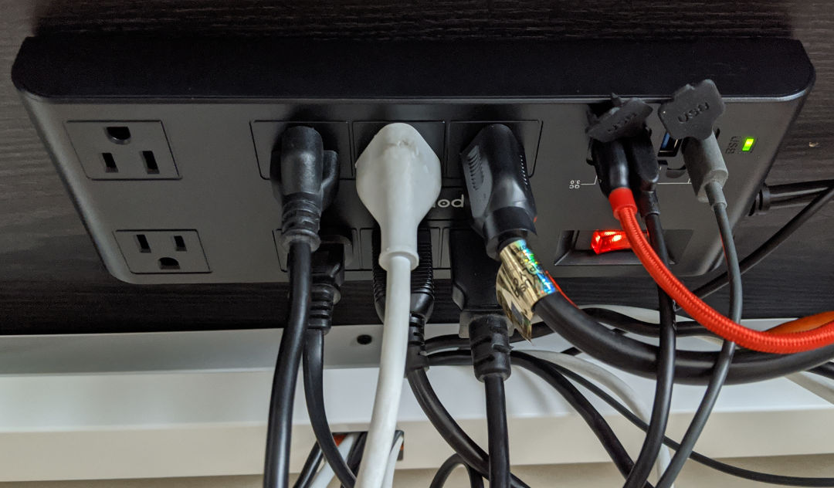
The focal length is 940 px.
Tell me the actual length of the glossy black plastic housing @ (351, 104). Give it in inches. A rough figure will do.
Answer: 11 inches
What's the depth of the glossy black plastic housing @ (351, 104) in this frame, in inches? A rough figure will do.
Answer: 13 inches
